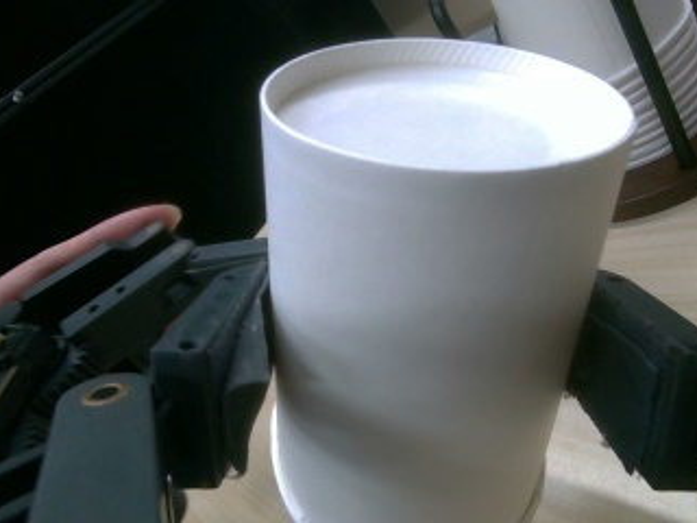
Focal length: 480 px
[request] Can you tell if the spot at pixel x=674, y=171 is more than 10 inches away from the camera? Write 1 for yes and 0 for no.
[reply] 0
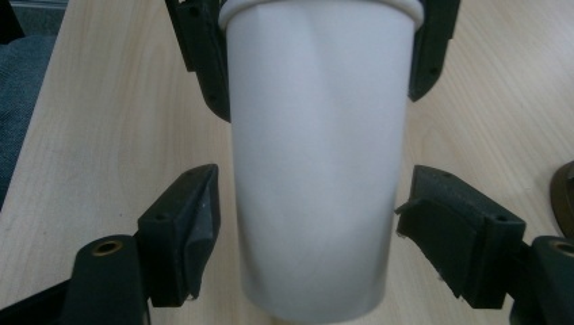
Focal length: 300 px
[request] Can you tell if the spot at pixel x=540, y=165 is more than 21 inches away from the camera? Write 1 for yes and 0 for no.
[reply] 0
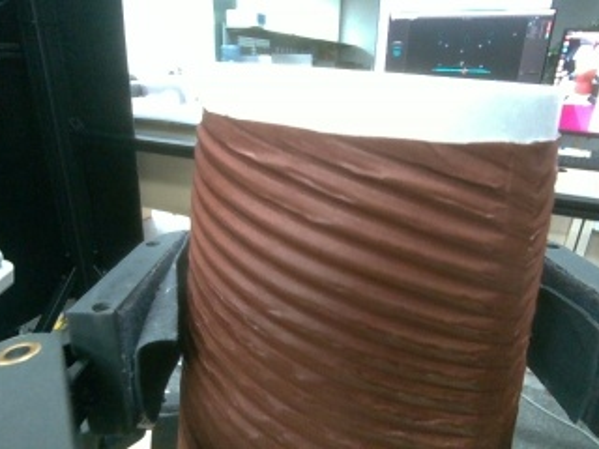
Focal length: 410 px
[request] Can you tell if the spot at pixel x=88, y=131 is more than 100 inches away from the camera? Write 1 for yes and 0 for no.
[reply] 0
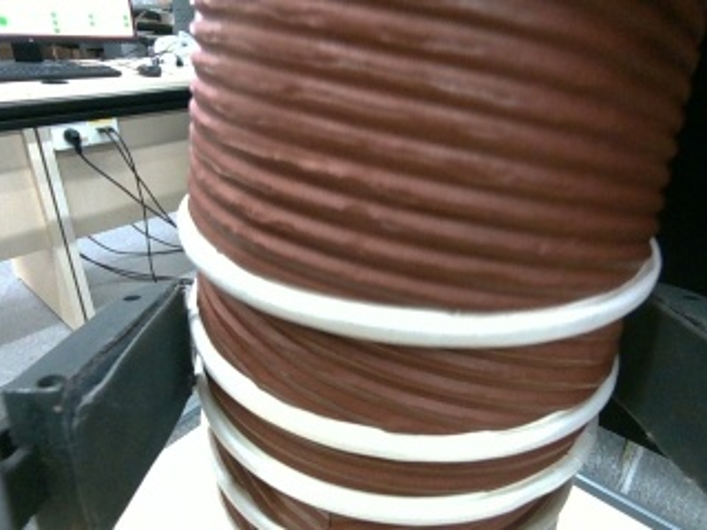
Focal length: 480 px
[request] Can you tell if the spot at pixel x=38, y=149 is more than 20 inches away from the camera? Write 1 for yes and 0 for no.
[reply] 1
